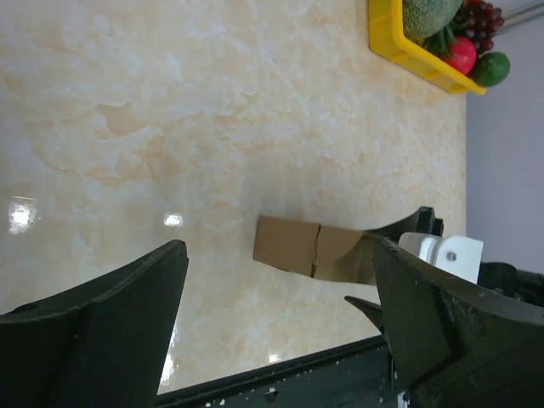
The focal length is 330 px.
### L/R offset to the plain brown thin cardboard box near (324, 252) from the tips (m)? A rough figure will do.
Around 0.04 meters to the right.

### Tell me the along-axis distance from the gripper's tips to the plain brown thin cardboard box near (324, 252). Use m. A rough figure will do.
The plain brown thin cardboard box near (324, 252) is 0.08 meters ahead.

